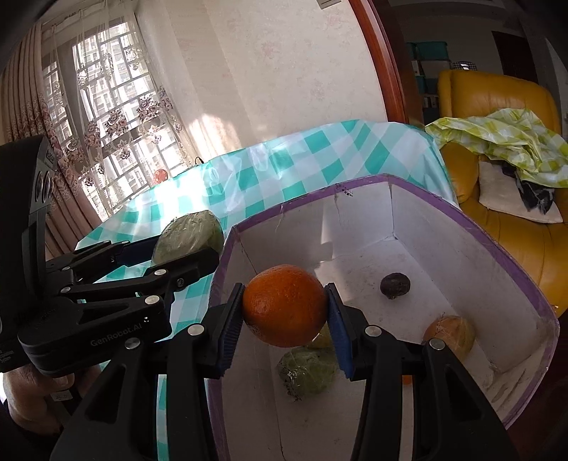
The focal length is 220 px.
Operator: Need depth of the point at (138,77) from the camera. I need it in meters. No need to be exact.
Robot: About 0.91 meters.
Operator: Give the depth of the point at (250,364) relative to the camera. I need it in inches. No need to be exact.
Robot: About 8 inches.
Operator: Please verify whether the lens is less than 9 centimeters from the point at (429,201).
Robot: No.
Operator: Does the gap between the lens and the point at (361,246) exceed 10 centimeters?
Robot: Yes.
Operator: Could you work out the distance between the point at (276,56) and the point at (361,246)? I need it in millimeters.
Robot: About 872 millimeters.
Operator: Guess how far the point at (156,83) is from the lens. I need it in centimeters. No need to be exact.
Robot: About 97 centimeters.
